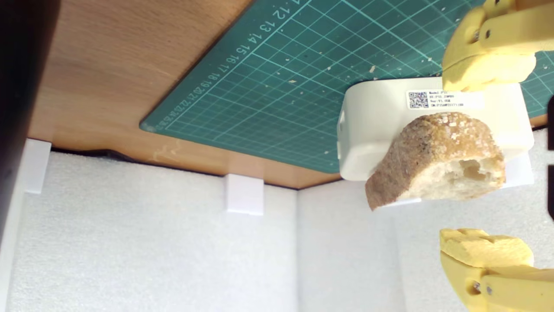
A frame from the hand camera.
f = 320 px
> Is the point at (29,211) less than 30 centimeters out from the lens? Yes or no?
no
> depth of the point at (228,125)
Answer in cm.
about 36.0 centimeters
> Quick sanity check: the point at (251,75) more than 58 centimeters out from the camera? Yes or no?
no
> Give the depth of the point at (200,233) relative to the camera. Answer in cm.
about 51.5 centimeters
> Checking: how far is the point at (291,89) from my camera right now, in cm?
about 28.4 centimeters
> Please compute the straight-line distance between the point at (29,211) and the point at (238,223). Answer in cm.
about 29.6 centimeters
